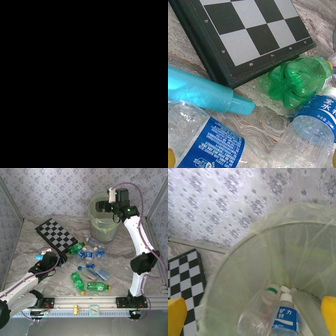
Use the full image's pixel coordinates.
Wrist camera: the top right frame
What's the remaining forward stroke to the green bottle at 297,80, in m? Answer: Looks like 0.110 metres.
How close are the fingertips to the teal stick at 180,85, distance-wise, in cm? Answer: Approximately 10.6 centimetres.
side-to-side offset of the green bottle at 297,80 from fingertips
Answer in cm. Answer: Something like 5.3 centimetres to the right.
